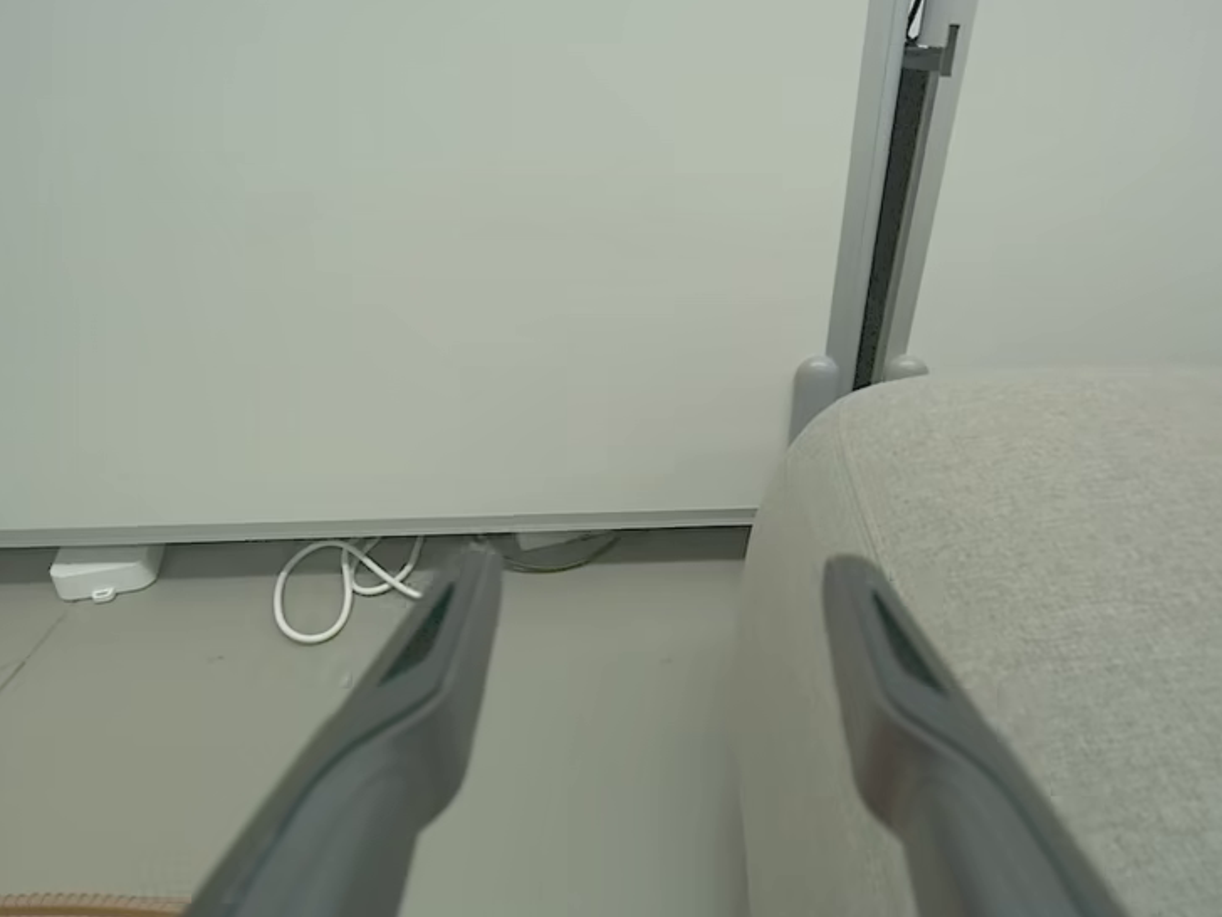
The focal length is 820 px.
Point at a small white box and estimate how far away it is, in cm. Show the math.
Position in the image: (96, 571)
Endpoints: (51, 576), (156, 572)
Size in pixels = √((156 − 51)² + (576 − 572)²) = 105 px
Physical size ≈ 9.8 cm
Distance = focal length × physical size / size in pixels = 820 × 9.8 / 105 = 76.5 cm
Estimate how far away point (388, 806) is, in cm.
7.5
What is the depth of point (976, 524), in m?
0.325
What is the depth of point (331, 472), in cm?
76.1
